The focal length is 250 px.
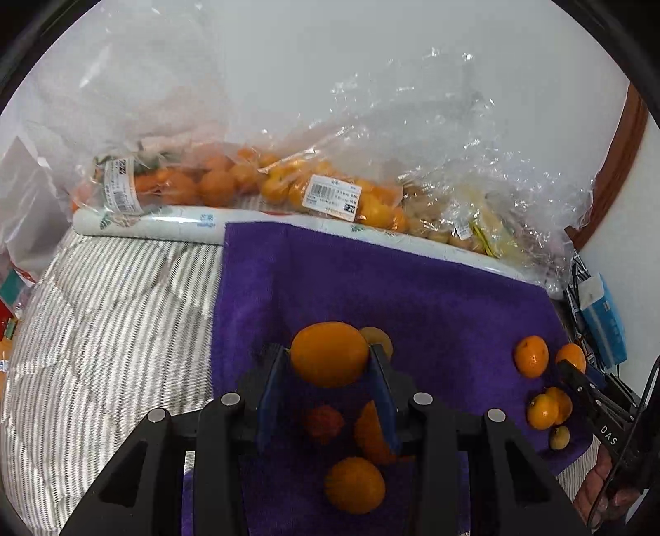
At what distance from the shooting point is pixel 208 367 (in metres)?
0.146

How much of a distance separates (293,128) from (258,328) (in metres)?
0.223

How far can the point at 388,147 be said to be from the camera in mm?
248

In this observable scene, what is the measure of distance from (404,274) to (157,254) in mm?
218

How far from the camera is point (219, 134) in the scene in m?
0.239

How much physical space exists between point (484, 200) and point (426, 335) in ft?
0.653

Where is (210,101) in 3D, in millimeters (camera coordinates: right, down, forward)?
(-109, -175, 173)

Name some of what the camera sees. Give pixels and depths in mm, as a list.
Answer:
- purple towel [371, 280]: 199 mm
- small reddish fruit [325, 424]: 117 mm
- ribbed orange fruit [355, 485]: 93 mm
- smooth orange fruit [329, 353]: 105 mm
- rolled white printed mat [157, 223]: 182 mm

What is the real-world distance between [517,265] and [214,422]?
33.8 centimetres

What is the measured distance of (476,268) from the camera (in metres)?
0.216

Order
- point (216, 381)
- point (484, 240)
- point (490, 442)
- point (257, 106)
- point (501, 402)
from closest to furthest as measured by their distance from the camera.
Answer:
point (490, 442) → point (216, 381) → point (501, 402) → point (257, 106) → point (484, 240)

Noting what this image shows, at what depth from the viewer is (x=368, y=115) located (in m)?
0.223

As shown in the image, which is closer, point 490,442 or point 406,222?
point 490,442

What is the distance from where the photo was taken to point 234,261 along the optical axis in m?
0.159

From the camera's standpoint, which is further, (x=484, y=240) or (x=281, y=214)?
(x=484, y=240)

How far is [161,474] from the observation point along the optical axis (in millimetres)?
43

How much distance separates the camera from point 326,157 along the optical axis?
0.250 m

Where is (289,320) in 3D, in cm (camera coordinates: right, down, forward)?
(-2.4, 2.2, 16.0)
